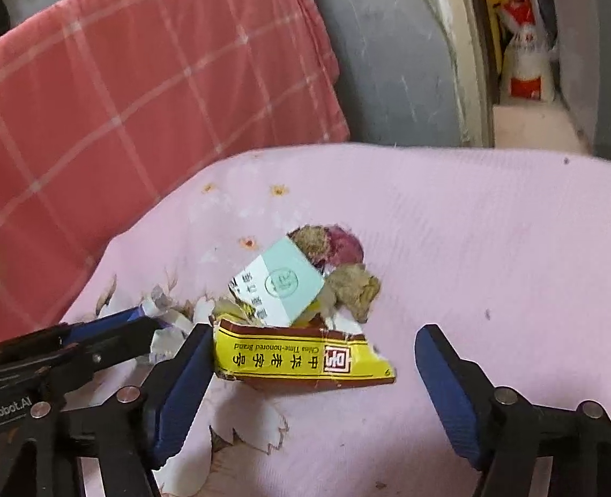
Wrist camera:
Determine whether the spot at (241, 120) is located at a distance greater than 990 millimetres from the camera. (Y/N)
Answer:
N
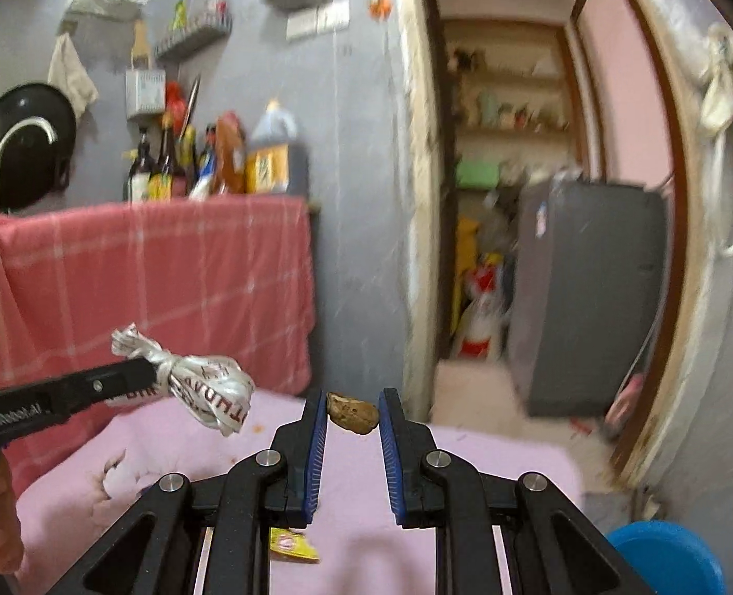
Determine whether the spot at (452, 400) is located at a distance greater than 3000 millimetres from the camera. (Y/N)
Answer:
N
